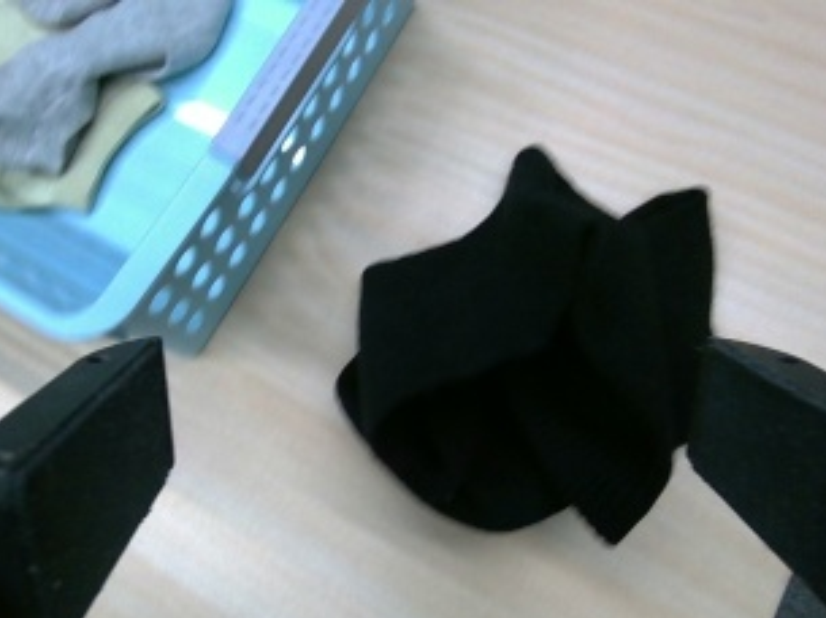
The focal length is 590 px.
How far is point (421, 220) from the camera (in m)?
0.244
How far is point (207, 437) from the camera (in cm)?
23.1
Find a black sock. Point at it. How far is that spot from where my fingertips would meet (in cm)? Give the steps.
Where the fingertips would meet: pixel (424, 359), depth ≈ 11.2 cm
Black sock: pixel (532, 359), depth ≈ 21.2 cm
Ahead = object depth - fingertip depth = 21.2 - 11.2 = 10.0 cm
Right of the fingertips ≈ 4.7 cm
Down from the fingertips ≈ 0.6 cm
Distance = √(ahead² + right² + down²) = √(10.0² + 4.7² + 0.6²) = 11.1 cm
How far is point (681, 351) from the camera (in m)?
0.216
